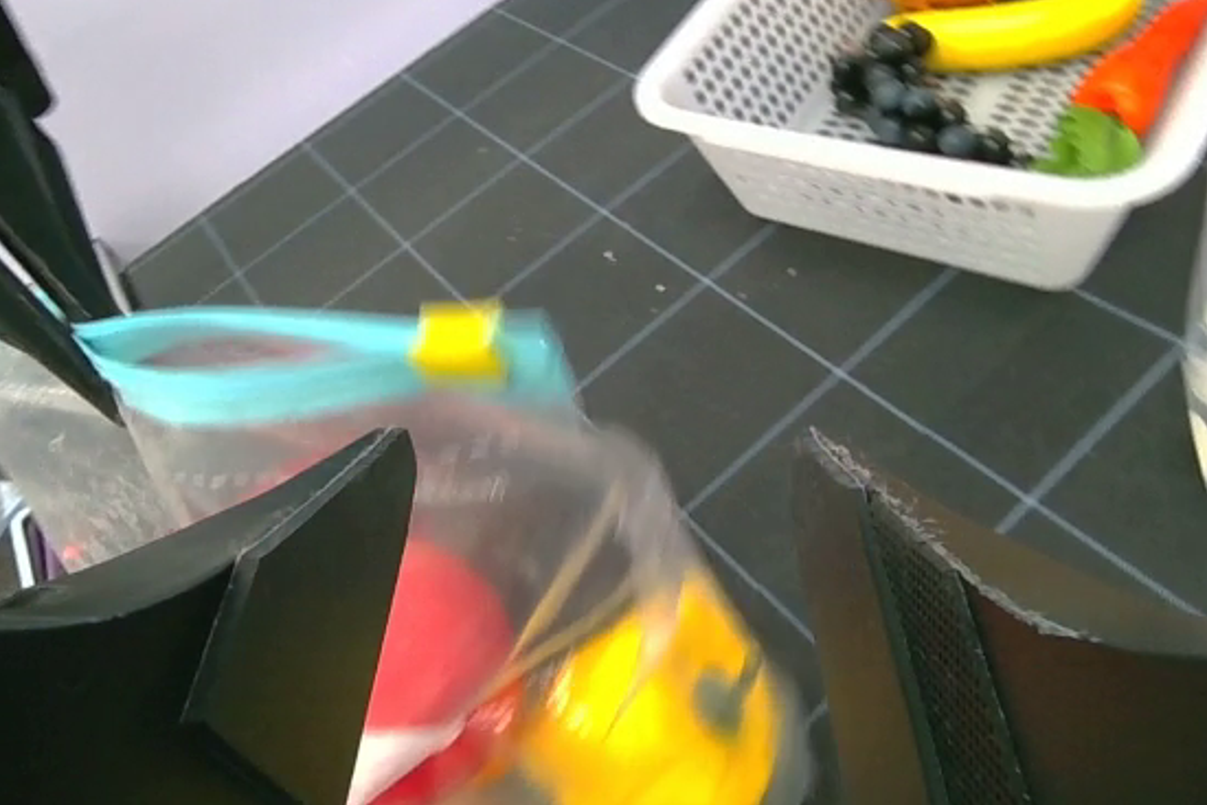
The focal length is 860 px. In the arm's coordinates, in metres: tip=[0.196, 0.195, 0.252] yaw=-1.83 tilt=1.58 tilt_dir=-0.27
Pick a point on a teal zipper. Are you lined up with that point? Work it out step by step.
Teal zipper: pixel (284, 373)
Spot straight below the gripper: (773, 743)
Offset right in the image ≈ -0.053 m
Offset up in the image ≈ 0.015 m
Image right, in the arm's axes = (cos(yaw), sin(yaw)) = (cos(-1.83), sin(-1.83)) = (-0.256, -0.967)
Image up, in the arm's axes = (-sin(yaw), cos(yaw)) = (0.967, -0.256)
Move = offset right * image right + offset up * image up = -0.053 * (-0.256, -0.967) + 0.015 * (0.967, -0.256) = (0.028, 0.047) m
Target = tip + move = (0.196, 0.195) + (0.028, 0.047) = (0.224, 0.242) m
Length of the move = sqrt(0.028^2 + 0.047^2) = 0.055 m
Lined up (within 0.02 m)? 0.055 >= 0.02, so no
